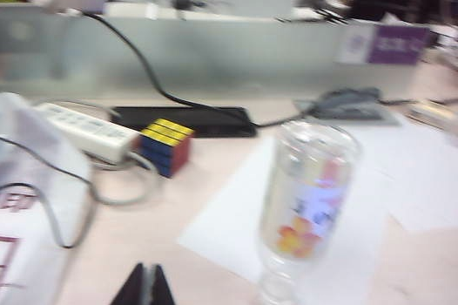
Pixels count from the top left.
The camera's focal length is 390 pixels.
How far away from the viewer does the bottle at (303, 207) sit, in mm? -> 313 mm
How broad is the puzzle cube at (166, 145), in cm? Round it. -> 8 cm
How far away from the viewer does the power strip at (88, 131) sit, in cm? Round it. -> 59 cm
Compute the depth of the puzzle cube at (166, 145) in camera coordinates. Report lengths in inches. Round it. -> 22 in
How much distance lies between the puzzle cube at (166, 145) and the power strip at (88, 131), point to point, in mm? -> 128 mm
